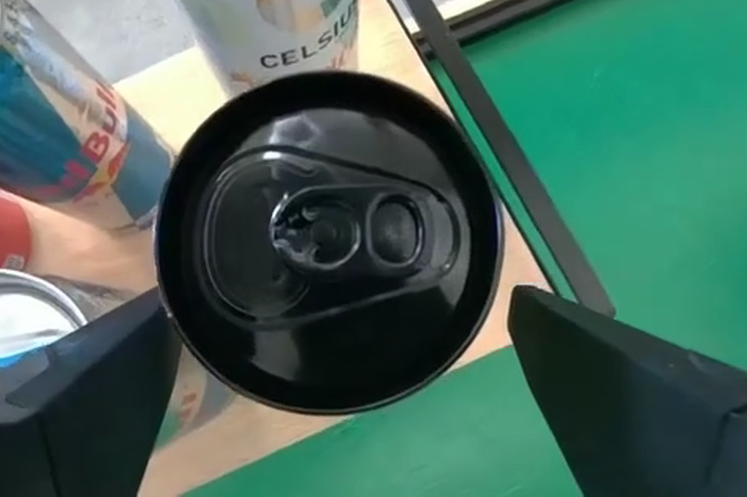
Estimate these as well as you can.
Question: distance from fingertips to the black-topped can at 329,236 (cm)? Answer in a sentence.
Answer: Measured at the fingertips, my distance to the black-topped can at 329,236 is 2.8 centimeters.

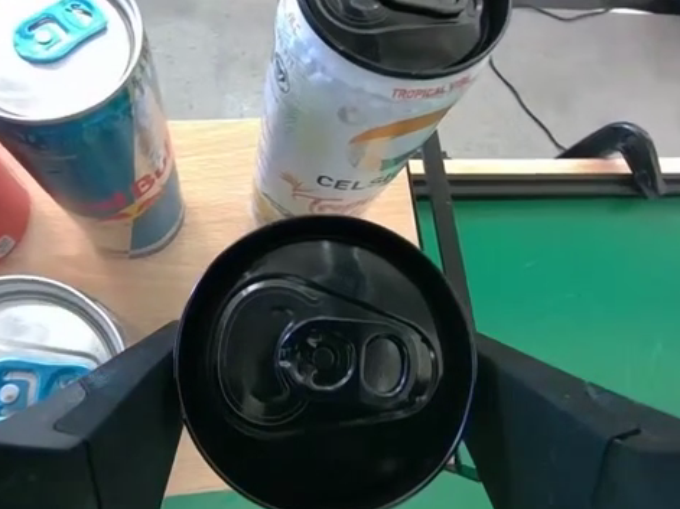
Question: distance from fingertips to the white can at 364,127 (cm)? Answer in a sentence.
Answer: Measured at the fingertips, my distance to the white can at 364,127 is 5.9 centimeters.

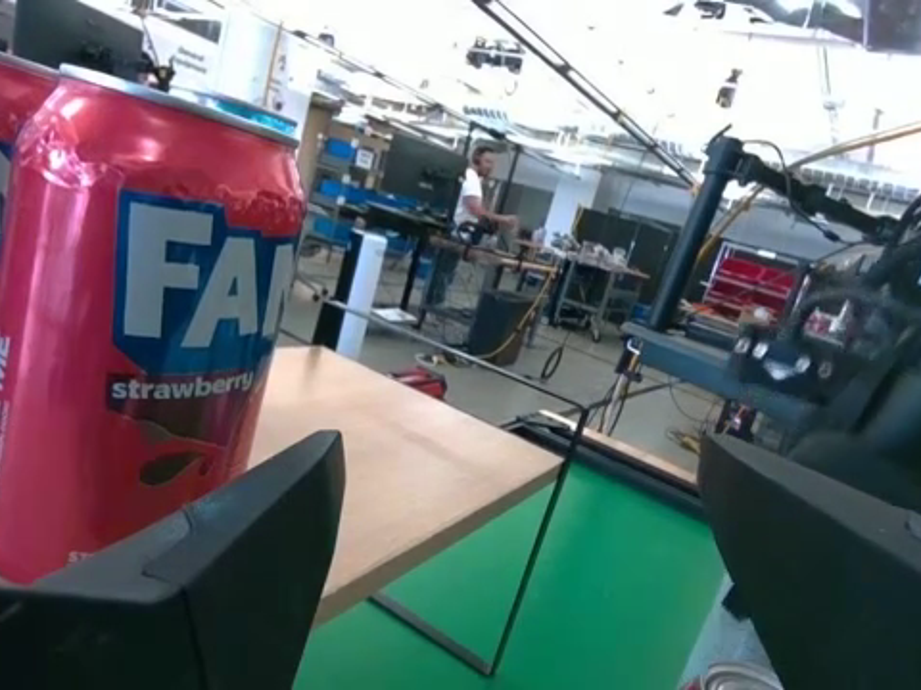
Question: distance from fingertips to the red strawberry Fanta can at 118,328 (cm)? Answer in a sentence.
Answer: Measured at the fingertips, my distance to the red strawberry Fanta can at 118,328 is 9.1 centimeters.

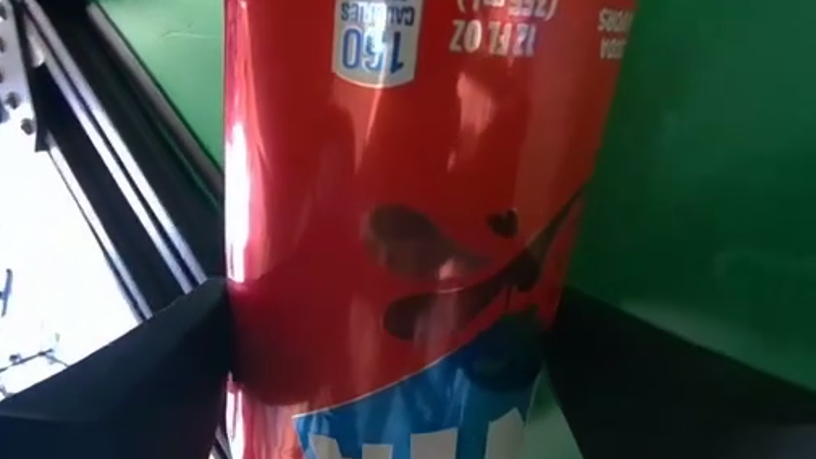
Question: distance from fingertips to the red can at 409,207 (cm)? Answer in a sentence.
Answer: Measured at the fingertips, my distance to the red can at 409,207 is 4.5 centimeters.

